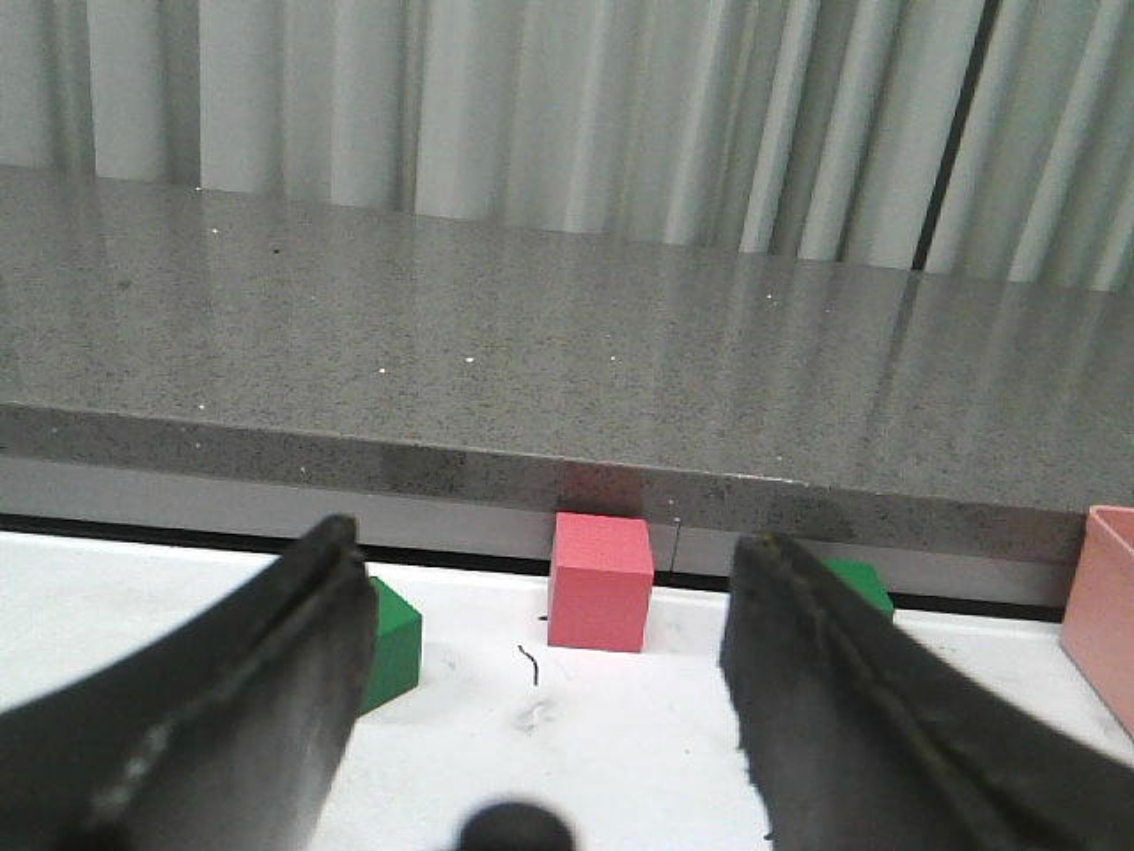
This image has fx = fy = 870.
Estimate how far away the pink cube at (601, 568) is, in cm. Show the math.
Physical size ~ 8.4 cm
Endpoints: (594, 650), (606, 516)
Size in pixels = sqrt((606 - 594)**2 + (650 - 516)**2) = 135 px
Depth = focal length * physical size / size in pixels = 870 * 8.4 / 135 = 54.1 cm
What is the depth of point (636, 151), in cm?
114.4
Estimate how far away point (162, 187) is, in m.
1.120
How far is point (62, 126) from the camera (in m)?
1.136
